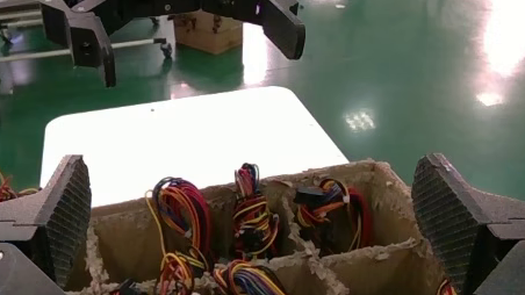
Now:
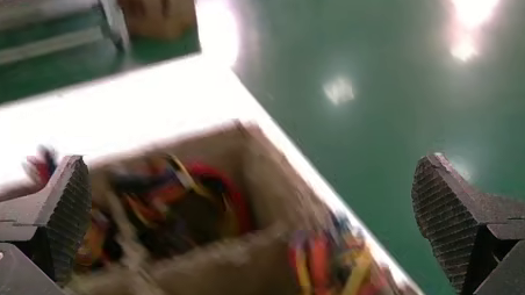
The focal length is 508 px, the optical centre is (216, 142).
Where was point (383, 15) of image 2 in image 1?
[420, 55]
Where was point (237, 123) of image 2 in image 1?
[370, 159]
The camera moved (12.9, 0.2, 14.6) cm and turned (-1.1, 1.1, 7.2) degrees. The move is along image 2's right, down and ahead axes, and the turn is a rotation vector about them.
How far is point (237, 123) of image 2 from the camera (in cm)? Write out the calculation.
Match in image 1: (370, 159)
Lens distortion: small
Corrected for the turn = (370, 159) rotated by (1.1, -1.1, -7.2) degrees = (360, 130)
Disparity in x = 360 − 237 = 123 px
Pixels from centre = 360 − 216 = 144 px
Depth = (focal length × move right − pixels from centre × move ahead) / disparity = (508 × 12.9 − 144 × 14.6) / 123 = (6553.2 − 2102.4) / 123 = 4450.8 / 123 = 36.2 cm
